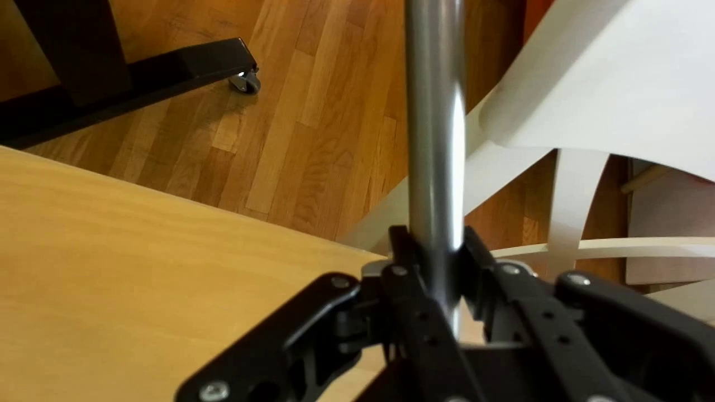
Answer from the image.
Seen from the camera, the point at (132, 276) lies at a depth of 7 in.
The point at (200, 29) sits 39 in from the camera.
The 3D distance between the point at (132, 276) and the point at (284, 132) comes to 34 in.
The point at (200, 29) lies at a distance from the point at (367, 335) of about 42 in.
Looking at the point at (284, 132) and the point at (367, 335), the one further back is the point at (284, 132).
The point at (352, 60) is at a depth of 45 in.
